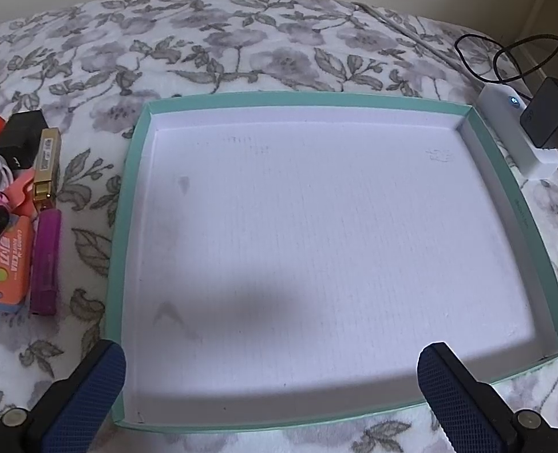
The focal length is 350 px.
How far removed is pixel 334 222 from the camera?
0.24 m

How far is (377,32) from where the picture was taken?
0.39m

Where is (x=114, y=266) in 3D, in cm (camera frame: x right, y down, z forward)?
(-9.5, 2.3, 18.7)

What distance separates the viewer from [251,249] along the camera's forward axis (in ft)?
0.74

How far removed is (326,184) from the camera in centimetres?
25.6

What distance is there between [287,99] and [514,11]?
0.52 meters

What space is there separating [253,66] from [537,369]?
0.37m

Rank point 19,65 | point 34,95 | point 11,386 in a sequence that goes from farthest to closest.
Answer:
1. point 19,65
2. point 34,95
3. point 11,386

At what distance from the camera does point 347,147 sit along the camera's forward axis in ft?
0.91

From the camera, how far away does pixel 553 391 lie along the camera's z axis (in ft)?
0.60

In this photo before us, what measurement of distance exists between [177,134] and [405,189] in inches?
7.33

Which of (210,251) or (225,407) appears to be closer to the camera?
(225,407)

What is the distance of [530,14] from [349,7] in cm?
35.2

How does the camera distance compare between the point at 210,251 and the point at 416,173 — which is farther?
the point at 416,173

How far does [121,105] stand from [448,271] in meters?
0.31

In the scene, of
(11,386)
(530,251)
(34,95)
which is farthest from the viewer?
(34,95)

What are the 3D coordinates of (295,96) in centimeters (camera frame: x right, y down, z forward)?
(1.4, -10.4, 26.9)

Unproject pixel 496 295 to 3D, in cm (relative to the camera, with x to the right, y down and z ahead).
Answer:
(15.9, 4.9, 21.9)

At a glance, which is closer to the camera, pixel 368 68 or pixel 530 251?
pixel 530 251

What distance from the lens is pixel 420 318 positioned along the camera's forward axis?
208 millimetres

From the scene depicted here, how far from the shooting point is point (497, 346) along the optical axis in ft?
0.65

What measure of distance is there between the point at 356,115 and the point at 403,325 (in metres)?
0.18

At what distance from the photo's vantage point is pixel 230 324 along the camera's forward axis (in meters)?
0.20
